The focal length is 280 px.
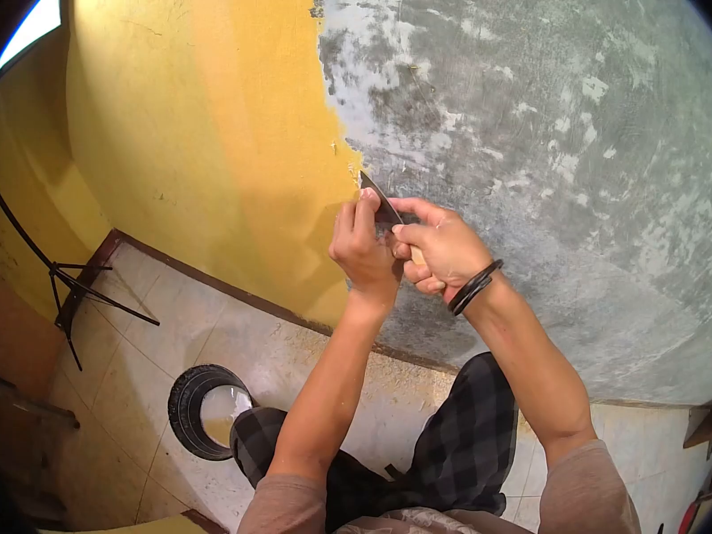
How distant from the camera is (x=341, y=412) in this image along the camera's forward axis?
0.977 ft

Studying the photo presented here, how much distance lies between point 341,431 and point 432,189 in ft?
1.039

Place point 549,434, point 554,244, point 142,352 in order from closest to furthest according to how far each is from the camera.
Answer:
point 549,434 → point 554,244 → point 142,352

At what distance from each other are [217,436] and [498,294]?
0.711 m

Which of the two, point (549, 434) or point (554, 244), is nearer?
point (549, 434)

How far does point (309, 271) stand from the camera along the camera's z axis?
1.904 feet

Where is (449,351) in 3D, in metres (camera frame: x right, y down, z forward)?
(0.237, 0.215, 0.647)

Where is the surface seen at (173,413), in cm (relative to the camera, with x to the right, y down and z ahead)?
(-44.3, 34.7, 47.8)

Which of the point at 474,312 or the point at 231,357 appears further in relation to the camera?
the point at 231,357

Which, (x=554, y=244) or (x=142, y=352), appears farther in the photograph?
(x=142, y=352)

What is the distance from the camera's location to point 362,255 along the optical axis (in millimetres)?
285

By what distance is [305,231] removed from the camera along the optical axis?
468mm

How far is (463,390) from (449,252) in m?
0.302

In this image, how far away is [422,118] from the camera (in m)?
0.238

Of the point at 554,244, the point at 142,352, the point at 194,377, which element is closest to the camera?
the point at 554,244

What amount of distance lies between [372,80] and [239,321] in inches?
33.43

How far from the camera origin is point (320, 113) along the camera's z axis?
271 millimetres

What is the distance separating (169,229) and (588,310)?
3.442 ft

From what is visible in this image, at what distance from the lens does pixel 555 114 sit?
0.171 m

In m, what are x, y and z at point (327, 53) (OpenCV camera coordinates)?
(-0.030, -0.210, 0.209)

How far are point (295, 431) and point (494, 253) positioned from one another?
1.136ft

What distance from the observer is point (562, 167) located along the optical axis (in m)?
0.208

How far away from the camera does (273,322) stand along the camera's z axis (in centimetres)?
87.3
